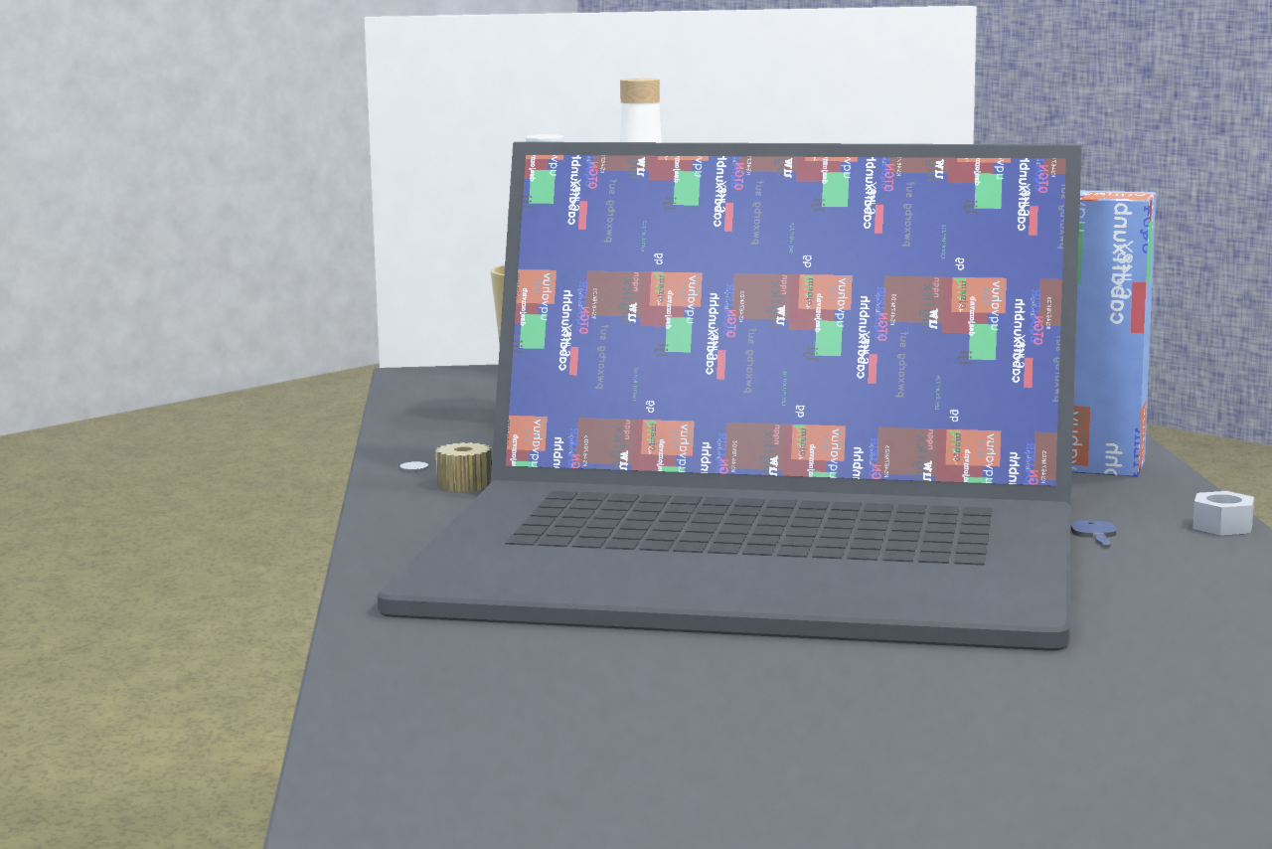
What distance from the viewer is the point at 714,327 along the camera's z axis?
4.262 feet

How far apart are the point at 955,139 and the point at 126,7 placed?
11.433 feet

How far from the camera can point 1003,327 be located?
1.27 metres

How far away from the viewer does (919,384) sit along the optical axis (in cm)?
127.1

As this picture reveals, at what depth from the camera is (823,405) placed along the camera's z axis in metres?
1.28

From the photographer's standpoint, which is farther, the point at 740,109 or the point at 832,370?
the point at 740,109

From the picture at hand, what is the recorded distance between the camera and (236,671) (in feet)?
11.10

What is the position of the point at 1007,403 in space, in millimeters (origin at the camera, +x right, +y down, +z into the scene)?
(220, -13, 1259)

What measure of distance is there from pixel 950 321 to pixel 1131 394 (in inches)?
5.65

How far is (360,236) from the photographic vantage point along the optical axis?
18.503ft

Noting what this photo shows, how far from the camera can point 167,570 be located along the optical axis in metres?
3.92

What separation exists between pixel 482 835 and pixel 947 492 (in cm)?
50.9

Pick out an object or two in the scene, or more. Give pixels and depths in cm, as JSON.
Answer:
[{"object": "gear", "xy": [463, 467], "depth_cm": 132.8}, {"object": "laptop", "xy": [778, 396], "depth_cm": 128.6}]

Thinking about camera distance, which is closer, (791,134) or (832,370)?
(832,370)

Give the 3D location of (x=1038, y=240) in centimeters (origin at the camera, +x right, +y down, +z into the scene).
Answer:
(24.1, -11.0, 126.9)

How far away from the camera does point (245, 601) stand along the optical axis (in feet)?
12.24

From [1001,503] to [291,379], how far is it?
4.46 m

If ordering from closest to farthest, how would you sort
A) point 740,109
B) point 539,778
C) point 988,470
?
point 539,778 → point 988,470 → point 740,109
